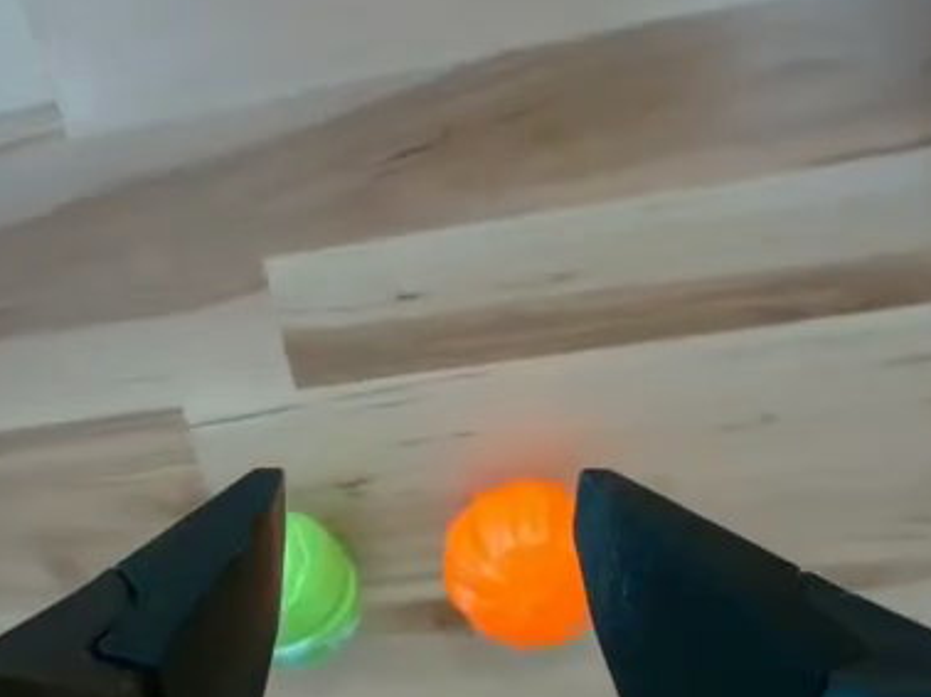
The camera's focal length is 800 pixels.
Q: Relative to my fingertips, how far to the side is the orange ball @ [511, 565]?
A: right 3.0 cm
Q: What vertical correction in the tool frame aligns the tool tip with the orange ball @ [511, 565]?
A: down 7.8 cm
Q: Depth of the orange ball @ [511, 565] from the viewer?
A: 23.4 cm
